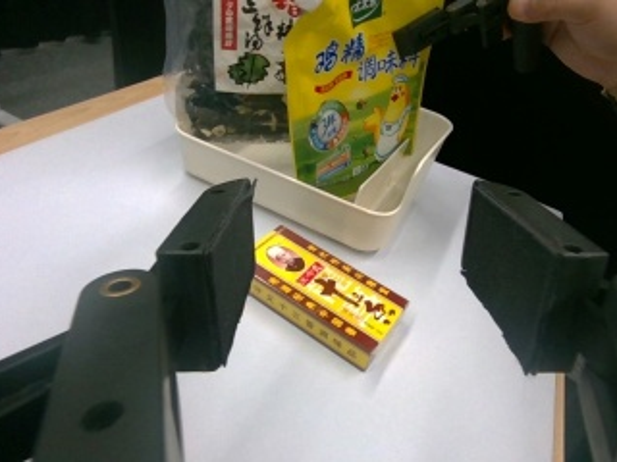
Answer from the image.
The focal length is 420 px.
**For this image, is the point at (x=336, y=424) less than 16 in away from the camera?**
yes

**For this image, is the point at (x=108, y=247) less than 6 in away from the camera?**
no

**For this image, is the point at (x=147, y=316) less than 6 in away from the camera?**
yes

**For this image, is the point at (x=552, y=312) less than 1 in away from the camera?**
no

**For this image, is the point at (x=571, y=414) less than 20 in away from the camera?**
yes

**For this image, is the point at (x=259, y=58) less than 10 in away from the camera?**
no

